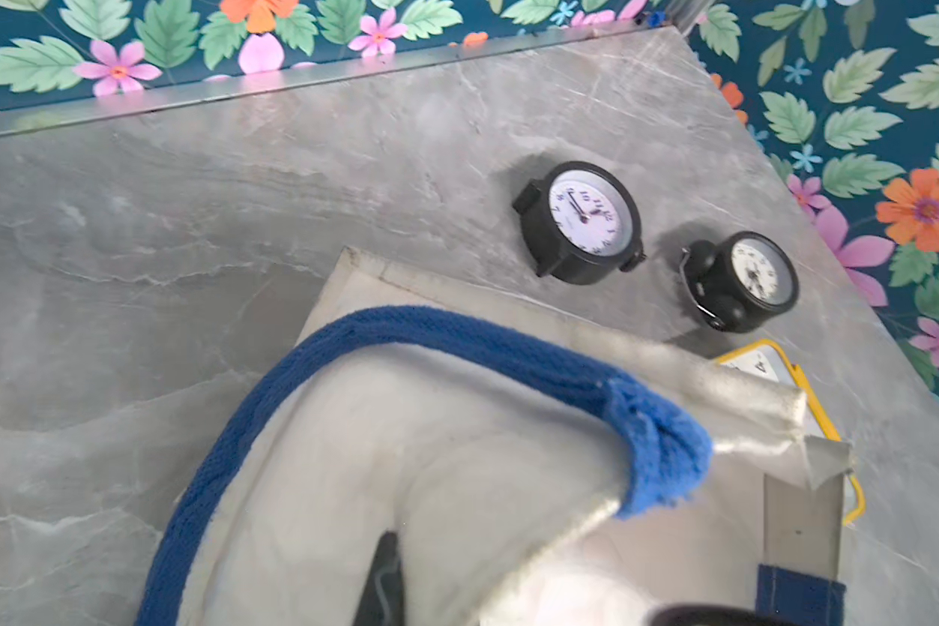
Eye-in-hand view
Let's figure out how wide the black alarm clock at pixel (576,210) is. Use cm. 11.4 centimeters
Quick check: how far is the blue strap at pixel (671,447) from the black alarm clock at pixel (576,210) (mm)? 389 millimeters
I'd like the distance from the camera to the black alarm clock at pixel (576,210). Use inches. 18.2 inches
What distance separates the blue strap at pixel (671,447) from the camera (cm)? 9.4 centimeters
